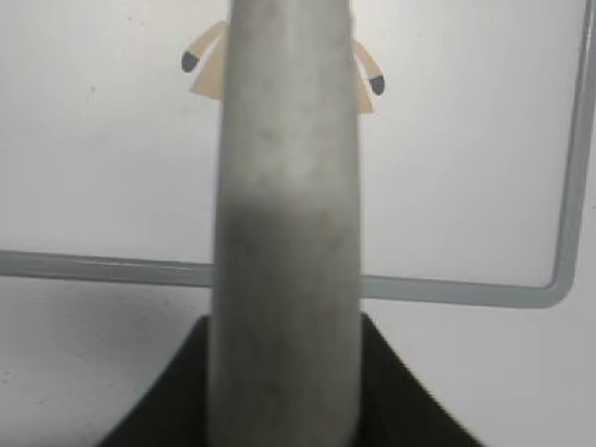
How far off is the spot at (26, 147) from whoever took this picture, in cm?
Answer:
I'd estimate 22.6 cm.
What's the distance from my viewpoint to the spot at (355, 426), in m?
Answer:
Roughly 0.087 m from the viewpoint.
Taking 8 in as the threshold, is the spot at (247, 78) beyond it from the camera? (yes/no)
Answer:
no
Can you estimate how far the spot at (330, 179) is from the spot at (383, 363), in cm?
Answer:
Close to 3.3 cm.
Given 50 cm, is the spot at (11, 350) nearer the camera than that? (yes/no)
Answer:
yes
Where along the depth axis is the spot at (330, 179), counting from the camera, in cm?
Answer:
I'd say 8.1 cm.
